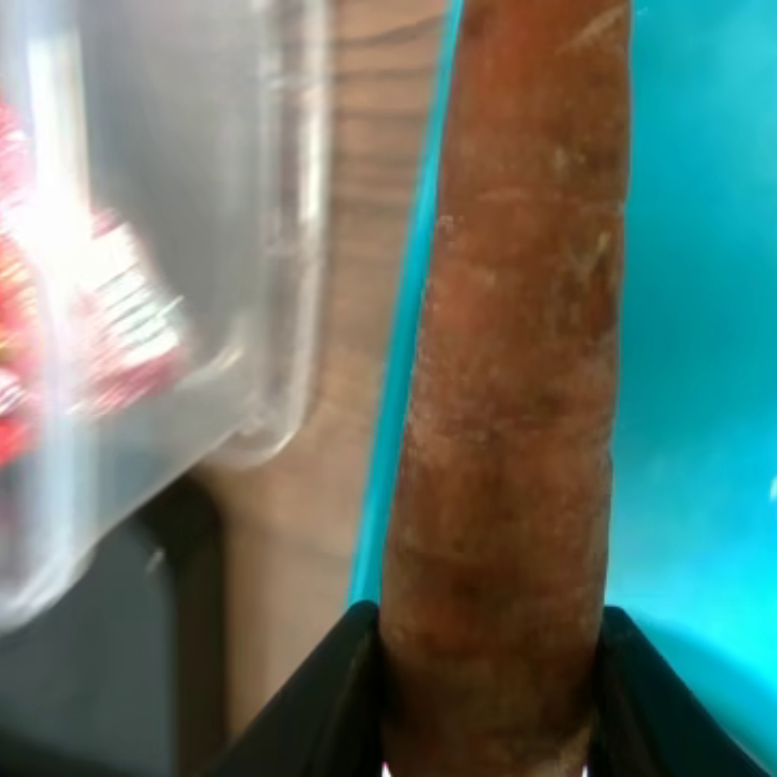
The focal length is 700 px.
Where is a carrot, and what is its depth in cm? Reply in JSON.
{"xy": [493, 585], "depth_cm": 7.9}
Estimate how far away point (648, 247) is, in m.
0.193
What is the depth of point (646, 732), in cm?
6.2
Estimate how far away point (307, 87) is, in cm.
20.1
